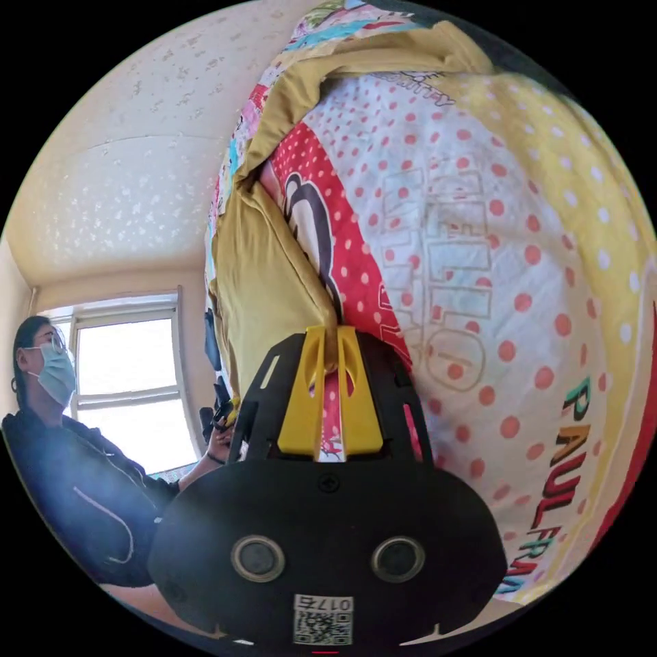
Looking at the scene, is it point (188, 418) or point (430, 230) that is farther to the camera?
point (188, 418)

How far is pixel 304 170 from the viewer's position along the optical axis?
16.5 cm

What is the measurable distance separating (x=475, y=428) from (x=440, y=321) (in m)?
0.055

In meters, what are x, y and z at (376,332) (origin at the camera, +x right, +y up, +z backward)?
(0.032, 0.001, -0.120)

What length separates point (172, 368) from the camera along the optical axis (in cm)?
140.0

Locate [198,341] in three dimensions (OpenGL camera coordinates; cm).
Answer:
(-110.7, -6.5, -142.3)

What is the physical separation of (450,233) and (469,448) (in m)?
0.105

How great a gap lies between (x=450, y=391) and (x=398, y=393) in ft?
0.098

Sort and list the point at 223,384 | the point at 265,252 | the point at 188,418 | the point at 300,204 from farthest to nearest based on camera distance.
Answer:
the point at 188,418
the point at 223,384
the point at 265,252
the point at 300,204

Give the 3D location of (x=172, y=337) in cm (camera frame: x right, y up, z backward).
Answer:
(-146.6, -4.0, -145.6)

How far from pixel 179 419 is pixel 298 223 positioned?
1.853 meters

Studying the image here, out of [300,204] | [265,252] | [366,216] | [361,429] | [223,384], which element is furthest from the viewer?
[223,384]

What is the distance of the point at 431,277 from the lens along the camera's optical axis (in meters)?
0.084

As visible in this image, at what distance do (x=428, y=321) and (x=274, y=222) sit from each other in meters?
0.211

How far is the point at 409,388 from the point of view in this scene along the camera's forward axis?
77 mm

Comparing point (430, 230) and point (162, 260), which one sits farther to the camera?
point (162, 260)

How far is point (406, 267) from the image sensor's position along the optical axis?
9.6cm

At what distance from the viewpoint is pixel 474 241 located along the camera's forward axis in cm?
6.4

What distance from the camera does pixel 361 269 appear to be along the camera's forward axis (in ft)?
0.408

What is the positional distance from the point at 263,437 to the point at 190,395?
66.46 inches

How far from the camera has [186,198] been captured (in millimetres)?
910

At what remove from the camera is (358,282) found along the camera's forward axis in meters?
0.128

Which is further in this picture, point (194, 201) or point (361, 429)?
point (194, 201)
